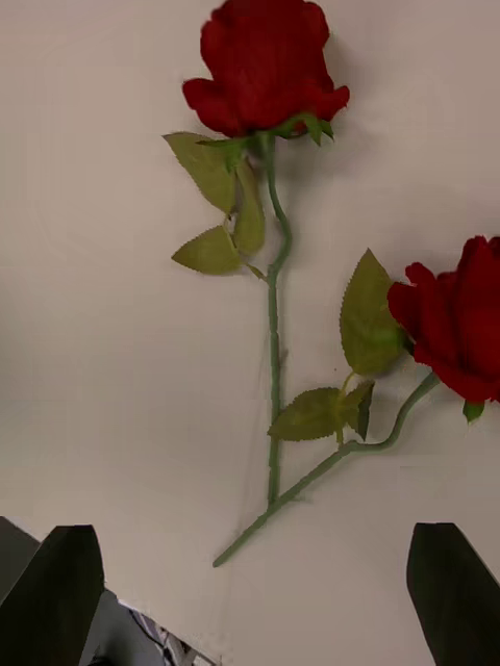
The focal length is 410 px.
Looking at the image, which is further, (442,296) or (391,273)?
(391,273)

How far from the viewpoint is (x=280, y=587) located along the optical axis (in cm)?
30.4

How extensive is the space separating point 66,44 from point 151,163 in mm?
138

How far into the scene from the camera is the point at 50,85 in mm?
351

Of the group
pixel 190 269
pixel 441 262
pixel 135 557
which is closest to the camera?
pixel 441 262

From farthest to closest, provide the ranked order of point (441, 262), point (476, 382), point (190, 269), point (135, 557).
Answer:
point (135, 557)
point (190, 269)
point (441, 262)
point (476, 382)

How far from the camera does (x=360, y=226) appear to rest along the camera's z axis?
0.787ft

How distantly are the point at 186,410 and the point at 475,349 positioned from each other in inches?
8.68

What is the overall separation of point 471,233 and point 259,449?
19.2cm

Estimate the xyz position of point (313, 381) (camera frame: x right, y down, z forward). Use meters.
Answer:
(0.045, 0.031, 0.268)

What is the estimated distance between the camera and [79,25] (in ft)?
1.066

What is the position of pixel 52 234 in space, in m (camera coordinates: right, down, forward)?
(-0.177, -0.092, 0.376)

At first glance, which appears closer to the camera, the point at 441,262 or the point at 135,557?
the point at 441,262

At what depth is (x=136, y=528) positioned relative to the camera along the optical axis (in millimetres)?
375

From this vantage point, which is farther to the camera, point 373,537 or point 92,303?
point 92,303

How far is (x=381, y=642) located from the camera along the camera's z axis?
0.270m

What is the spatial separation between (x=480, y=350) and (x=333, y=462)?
0.432ft

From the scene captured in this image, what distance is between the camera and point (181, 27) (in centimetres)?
28.0

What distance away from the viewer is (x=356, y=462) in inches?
10.30

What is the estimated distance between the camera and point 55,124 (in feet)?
1.161

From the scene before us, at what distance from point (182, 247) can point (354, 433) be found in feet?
0.556

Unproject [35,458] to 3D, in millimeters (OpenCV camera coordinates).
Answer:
(-226, 135, 440)

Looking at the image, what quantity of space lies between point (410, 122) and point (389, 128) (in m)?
0.011
